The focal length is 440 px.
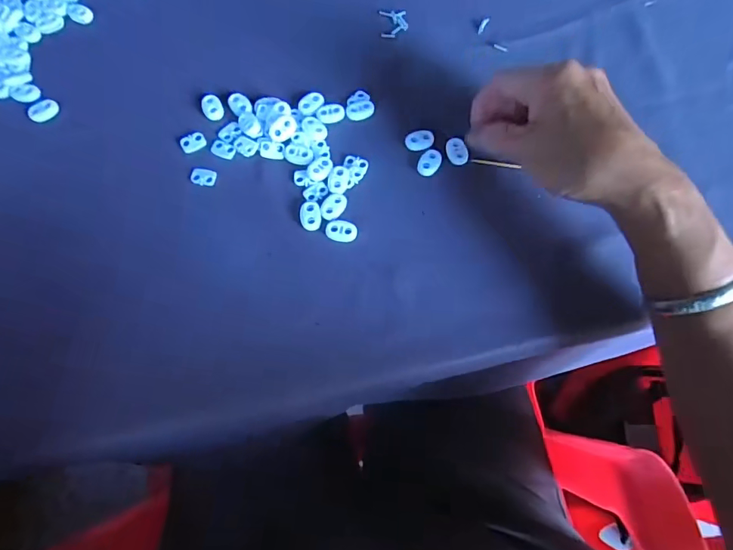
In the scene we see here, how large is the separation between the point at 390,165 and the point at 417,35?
0.129 metres

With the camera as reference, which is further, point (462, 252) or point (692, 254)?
point (462, 252)

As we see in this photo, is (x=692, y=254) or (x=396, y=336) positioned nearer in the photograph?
(x=692, y=254)

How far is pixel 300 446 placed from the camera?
387 mm

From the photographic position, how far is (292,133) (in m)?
0.344

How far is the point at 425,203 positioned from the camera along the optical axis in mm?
331

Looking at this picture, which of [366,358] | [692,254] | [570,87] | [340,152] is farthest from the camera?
[340,152]

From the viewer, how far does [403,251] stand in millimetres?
322

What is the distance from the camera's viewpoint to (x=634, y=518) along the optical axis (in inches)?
12.35

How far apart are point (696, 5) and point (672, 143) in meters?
0.145

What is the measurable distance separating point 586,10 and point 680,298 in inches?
11.33

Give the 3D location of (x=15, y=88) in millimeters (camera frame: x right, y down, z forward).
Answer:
(-289, -154, 363)

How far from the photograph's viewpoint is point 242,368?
1.056 feet

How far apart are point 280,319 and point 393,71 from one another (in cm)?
22.2

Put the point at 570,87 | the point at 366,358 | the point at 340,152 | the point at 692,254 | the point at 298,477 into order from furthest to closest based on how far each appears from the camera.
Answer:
the point at 298,477
the point at 340,152
the point at 366,358
the point at 570,87
the point at 692,254

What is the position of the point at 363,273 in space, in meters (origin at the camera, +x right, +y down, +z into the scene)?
(-0.002, -0.001, 0.315)

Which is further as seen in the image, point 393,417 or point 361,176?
point 393,417

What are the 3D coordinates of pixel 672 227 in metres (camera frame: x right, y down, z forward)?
(0.160, -0.025, 0.230)

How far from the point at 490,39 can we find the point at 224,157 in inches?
9.56

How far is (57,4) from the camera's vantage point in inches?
15.23

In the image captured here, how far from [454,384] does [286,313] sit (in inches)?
5.81

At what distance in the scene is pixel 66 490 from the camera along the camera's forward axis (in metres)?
0.475

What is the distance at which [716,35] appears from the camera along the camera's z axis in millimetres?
373
